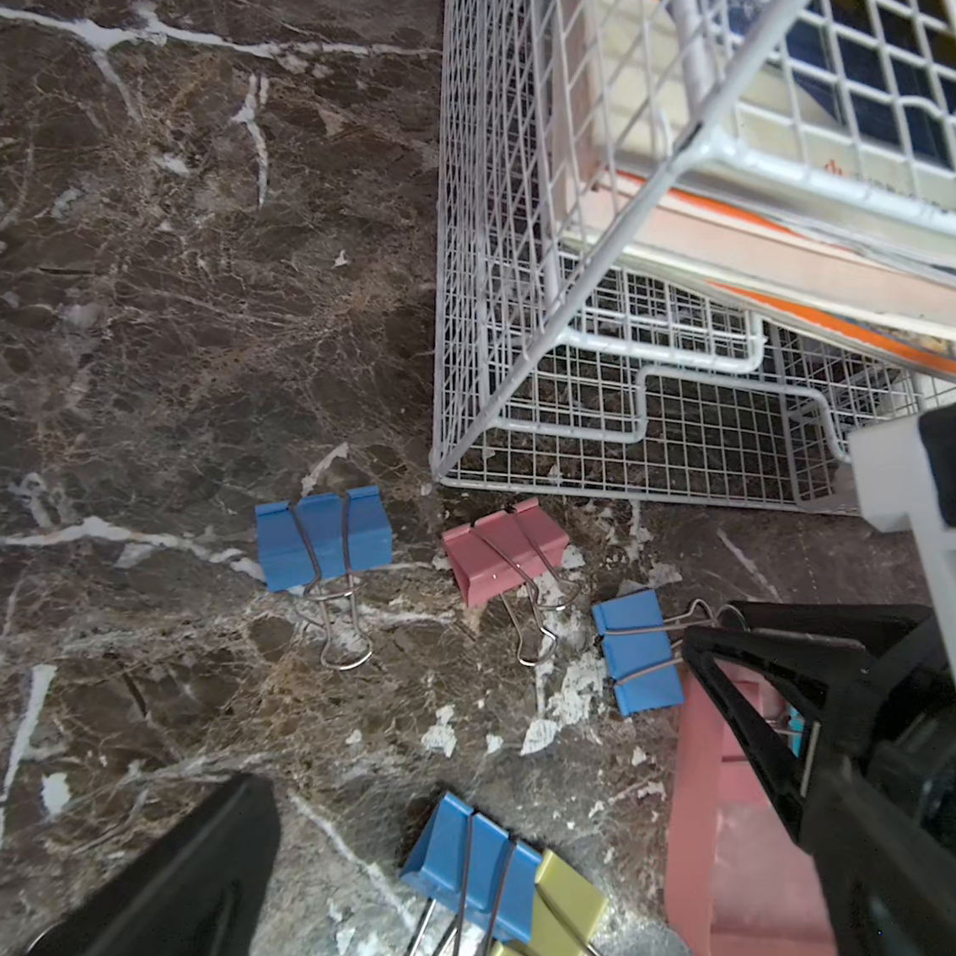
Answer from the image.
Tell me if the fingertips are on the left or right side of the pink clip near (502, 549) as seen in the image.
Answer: right
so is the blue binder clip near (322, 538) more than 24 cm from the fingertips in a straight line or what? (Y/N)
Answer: N
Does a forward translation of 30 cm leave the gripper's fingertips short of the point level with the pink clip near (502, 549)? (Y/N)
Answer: N
